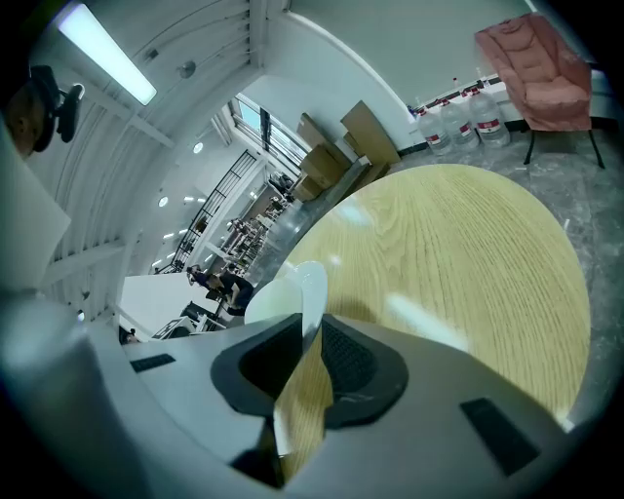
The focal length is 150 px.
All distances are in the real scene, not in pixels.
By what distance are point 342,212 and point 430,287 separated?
0.30 m

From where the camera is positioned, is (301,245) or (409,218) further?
(301,245)

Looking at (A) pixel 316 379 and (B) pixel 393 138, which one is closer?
(A) pixel 316 379

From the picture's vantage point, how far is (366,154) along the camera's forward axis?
216.7 cm

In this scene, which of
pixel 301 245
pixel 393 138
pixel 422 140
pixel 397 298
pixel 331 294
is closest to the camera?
pixel 397 298

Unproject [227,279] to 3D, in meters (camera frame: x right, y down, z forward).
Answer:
(-1.307, 0.510, 2.062)

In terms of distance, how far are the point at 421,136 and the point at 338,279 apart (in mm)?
2130

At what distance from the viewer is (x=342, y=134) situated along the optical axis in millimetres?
2155

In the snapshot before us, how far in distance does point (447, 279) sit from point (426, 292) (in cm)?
2.5

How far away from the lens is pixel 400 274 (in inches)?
6.36

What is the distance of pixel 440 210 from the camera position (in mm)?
161

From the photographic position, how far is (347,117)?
1.76 m

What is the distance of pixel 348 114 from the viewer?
1704mm

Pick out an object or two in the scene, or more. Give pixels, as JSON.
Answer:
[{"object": "round wooden table", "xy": [468, 263]}, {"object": "white plate", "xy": [312, 282]}]

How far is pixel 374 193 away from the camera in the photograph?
1.051 ft

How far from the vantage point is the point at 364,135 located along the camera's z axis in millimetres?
1872

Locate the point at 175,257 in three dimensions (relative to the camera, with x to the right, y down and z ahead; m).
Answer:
(-5.748, 0.493, 4.852)

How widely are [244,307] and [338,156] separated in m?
2.99
